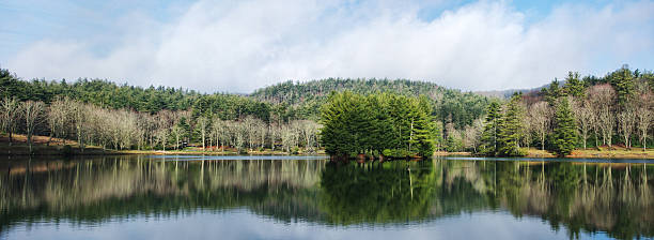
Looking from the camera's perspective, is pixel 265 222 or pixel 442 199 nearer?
pixel 265 222

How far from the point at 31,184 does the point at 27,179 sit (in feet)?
13.4

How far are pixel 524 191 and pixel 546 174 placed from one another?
15.1 metres

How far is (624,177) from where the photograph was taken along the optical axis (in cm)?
3584

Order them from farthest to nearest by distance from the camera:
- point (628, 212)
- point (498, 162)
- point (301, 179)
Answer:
point (498, 162)
point (301, 179)
point (628, 212)

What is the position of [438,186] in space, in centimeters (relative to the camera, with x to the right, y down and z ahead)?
(771, 461, 2889)

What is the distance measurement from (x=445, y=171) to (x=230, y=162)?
3152 centimetres

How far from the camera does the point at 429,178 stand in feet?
115

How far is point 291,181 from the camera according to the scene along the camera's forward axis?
3262 centimetres

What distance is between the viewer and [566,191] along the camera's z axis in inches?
1051

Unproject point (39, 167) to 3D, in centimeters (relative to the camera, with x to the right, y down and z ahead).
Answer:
(-2944, 486, 4278)

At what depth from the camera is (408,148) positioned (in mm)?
72375

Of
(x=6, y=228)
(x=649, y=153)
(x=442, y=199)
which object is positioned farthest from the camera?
(x=649, y=153)

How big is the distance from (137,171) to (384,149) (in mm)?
41241

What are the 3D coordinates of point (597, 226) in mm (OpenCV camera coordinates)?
(10560, 4145, 16312)

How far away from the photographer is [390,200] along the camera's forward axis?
22.4 meters

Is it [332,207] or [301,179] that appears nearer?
[332,207]

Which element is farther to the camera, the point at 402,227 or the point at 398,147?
the point at 398,147

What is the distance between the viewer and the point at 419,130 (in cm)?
7100

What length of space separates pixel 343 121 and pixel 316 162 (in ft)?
32.4

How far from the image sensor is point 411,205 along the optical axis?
2125cm

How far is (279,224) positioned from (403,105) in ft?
190

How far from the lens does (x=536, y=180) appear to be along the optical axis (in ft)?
110
